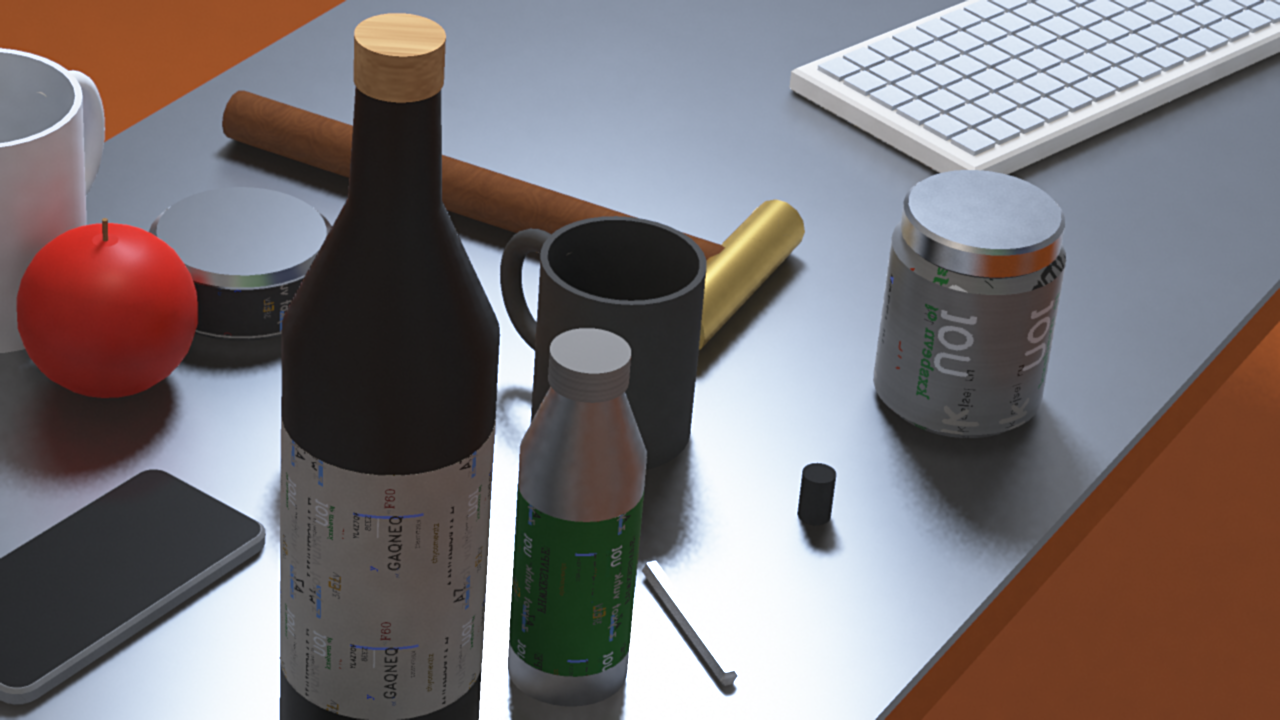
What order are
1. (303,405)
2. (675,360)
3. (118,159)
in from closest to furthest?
1. (303,405)
2. (675,360)
3. (118,159)

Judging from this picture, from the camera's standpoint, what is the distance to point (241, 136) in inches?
60.27

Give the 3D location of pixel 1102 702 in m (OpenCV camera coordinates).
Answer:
(0.325, 0.241, 2.173)

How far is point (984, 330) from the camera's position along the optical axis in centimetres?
133.4

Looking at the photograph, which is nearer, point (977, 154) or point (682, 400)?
point (682, 400)

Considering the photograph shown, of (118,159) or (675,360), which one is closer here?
(675,360)

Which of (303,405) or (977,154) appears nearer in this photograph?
(303,405)

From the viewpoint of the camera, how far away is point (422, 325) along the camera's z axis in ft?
3.423

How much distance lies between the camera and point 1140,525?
7.717 feet

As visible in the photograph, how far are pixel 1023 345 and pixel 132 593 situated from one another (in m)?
0.399

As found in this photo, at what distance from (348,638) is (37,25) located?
1889mm

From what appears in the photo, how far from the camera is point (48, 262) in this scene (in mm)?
1320

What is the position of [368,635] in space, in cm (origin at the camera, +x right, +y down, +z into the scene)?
(-9.7, 9.8, 110.4)

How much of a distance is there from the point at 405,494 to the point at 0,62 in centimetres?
42.2

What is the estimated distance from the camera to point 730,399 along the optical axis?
138.5 centimetres

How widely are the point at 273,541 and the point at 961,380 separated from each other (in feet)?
1.010

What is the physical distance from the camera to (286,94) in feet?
5.211

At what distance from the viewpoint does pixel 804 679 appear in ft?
4.019

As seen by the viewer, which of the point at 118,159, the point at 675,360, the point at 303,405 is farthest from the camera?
the point at 118,159

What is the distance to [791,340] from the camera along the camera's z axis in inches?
56.26

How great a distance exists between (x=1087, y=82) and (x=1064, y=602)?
2.370 ft

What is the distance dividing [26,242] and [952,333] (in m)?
0.405

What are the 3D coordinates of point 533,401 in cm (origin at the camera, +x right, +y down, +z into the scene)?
(-4.6, 1.8, 134.5)
